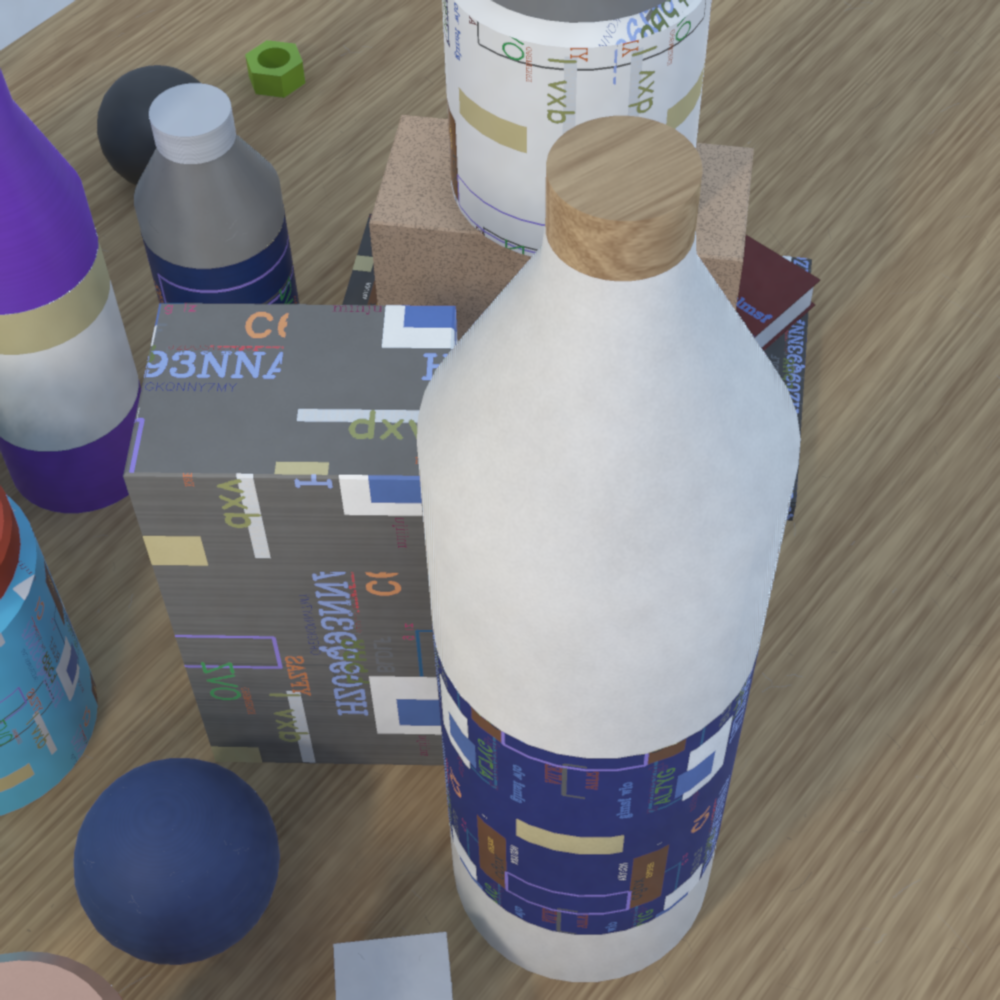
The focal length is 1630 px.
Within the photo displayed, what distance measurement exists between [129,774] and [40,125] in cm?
40.0

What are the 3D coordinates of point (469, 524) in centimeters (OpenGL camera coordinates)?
(-0.7, -0.5, -35.5)

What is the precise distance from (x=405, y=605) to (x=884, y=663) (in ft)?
0.671

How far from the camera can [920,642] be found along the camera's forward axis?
0.610 meters

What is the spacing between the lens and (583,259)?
1.028 feet

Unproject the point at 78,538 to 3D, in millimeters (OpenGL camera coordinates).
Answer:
(-167, -15, -644)

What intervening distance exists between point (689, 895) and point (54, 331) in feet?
0.954

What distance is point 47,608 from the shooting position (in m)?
0.529

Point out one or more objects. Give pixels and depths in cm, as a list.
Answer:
- box (294, 524): 46.6 cm
- bottle (211, 207): 60.8 cm

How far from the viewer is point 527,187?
0.557 metres

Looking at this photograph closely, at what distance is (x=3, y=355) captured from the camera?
1.892ft

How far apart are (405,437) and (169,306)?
3.50 inches

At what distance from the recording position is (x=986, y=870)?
55.5cm

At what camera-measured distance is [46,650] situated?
20.94 inches

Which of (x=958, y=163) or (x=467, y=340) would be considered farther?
(x=958, y=163)

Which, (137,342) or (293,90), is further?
(293,90)

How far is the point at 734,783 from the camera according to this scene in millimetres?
576
